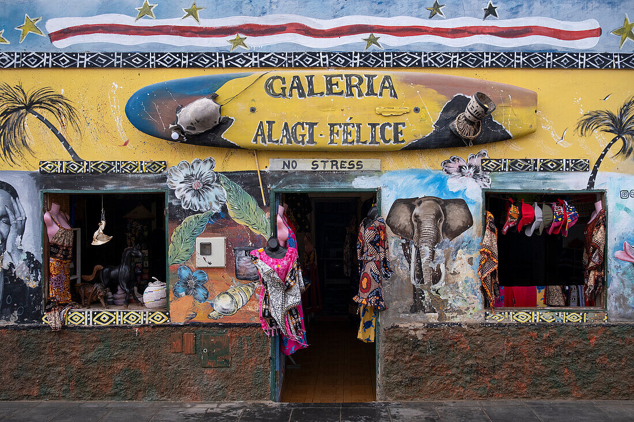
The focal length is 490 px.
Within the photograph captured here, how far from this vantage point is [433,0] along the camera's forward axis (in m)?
5.35

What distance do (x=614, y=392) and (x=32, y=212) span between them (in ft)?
21.9

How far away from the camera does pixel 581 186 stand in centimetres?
532

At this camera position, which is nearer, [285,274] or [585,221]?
[285,274]

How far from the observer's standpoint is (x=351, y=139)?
17.3 feet

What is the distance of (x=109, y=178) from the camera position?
17.6 ft

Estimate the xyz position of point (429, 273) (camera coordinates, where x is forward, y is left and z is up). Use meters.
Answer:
(5.35, -1.23, -0.68)

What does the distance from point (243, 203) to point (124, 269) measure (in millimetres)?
1669

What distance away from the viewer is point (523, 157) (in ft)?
17.5

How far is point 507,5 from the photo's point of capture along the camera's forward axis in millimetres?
5344

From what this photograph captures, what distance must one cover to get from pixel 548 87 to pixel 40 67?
18.3ft

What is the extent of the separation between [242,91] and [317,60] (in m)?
0.88

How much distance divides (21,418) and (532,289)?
572 centimetres

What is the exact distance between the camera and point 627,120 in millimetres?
5348

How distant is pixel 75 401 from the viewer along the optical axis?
543 cm

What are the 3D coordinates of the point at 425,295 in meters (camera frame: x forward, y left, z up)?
(5.36, -1.19, -0.93)

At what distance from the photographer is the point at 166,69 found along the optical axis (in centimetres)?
537

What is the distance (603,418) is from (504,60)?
12.6 feet

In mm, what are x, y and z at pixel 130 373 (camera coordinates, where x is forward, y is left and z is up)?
(5398, 2060, -1802)
